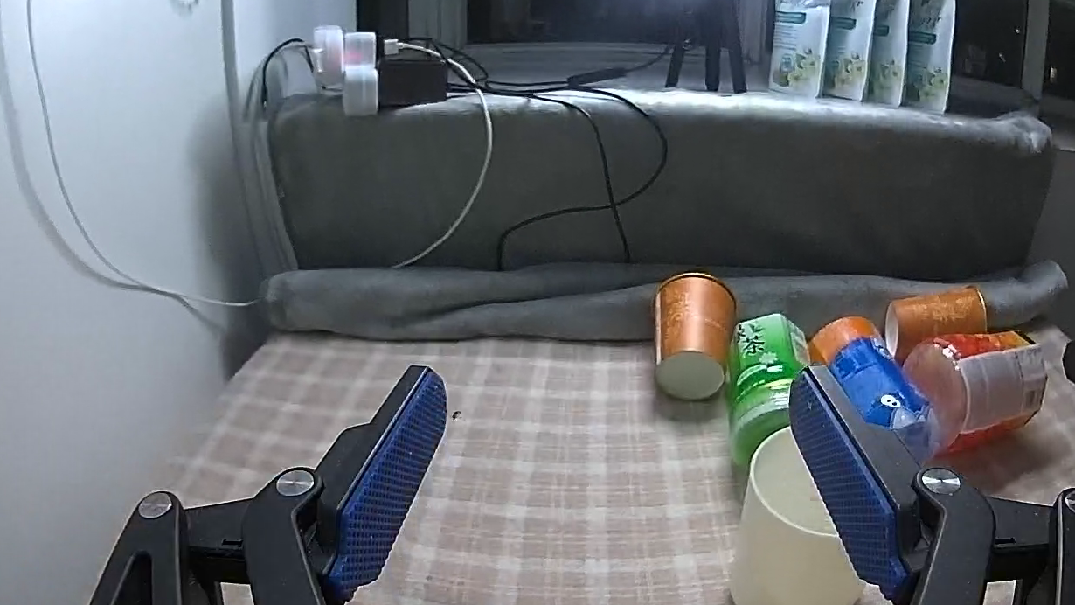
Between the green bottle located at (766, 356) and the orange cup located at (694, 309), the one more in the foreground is the green bottle.
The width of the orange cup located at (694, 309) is 0.056 meters.
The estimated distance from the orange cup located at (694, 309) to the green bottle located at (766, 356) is 0.075 meters.
